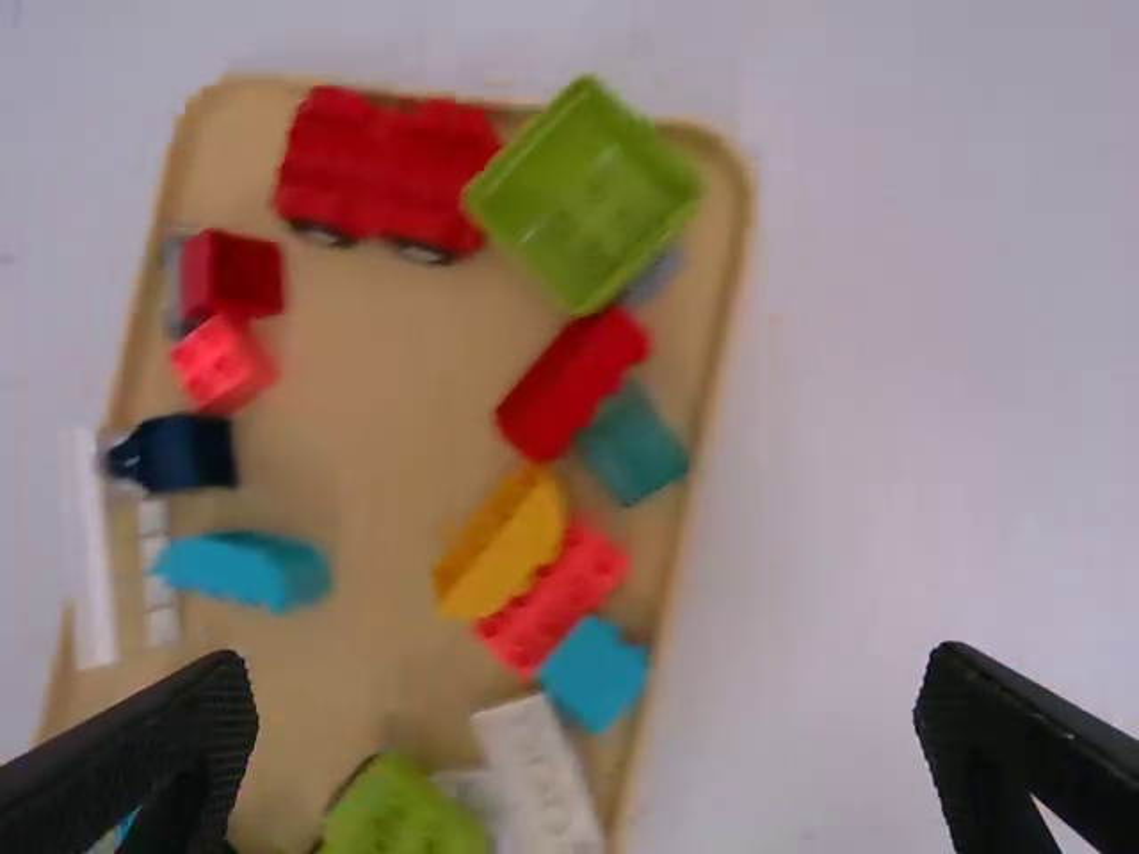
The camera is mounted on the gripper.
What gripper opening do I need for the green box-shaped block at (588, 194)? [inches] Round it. 3 inches
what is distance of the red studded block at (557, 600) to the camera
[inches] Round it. 10 inches
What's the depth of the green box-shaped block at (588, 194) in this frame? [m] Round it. 0.25 metres
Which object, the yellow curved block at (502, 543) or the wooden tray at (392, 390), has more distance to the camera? the wooden tray
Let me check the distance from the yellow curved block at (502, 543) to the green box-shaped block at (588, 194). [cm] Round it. 13 centimetres
